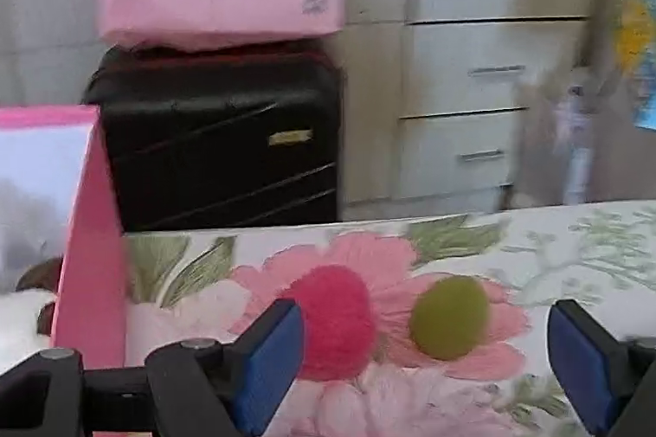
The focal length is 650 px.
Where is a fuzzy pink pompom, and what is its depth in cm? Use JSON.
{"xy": [332, 293], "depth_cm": 31.3}
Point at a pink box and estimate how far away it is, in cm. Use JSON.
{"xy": [63, 169], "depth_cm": 30.0}
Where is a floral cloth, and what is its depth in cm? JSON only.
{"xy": [370, 414], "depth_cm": 30.0}
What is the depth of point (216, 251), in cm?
37.4
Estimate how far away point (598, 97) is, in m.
1.145
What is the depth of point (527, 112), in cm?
120.8
